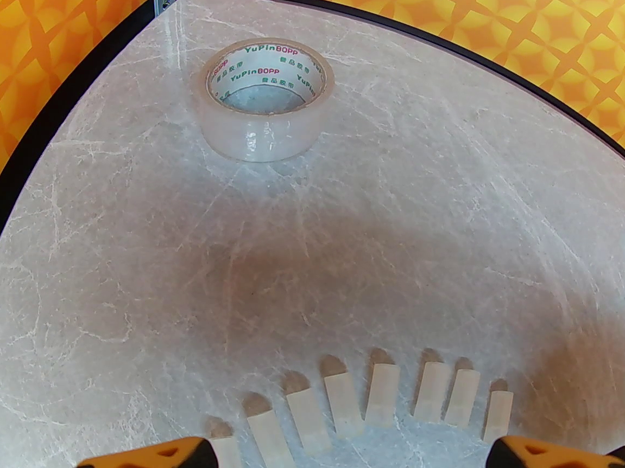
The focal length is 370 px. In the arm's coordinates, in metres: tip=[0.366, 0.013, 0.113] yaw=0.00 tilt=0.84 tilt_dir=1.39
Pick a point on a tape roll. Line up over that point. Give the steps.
Tape roll: at (264, 94)
Where the gripper would land: (286, 422)
Error right in the image ≈ -0.031 m
Error up in the image ≈ 0.236 m
Image right, in the arm's axes = (cos(yaw), sin(yaw)) = (cos(0.00), sin(0.00)) = (1.000, 0.000)
Image up, in the arm's axes = (-sin(yaw), cos(yaw)) = (0.000, 1.000)
Move = error right × image right + error up × image up = -0.031 × (1.000, 0.000) + 0.236 × (0.000, 1.000) = (-0.031, 0.236) m
Target = tip + move = (0.366, 0.013) + (-0.031, 0.236) = (0.335, 0.249) m
Length of the move = √((-0.031)² + 0.236²) = 0.238 m
Lined up already (within 0.02 m)? 0.238 ≥ 0.02, so no
